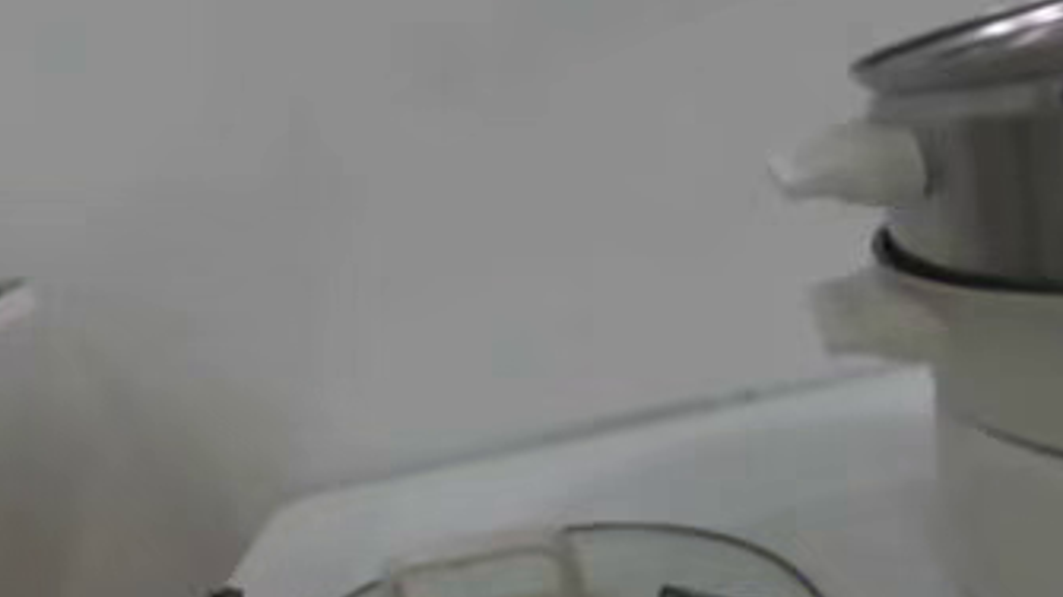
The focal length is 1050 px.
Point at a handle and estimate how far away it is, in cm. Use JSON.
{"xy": [858, 163], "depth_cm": 35.9}
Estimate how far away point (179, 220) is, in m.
0.75
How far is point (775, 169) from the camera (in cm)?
38.6
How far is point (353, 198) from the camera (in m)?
0.73
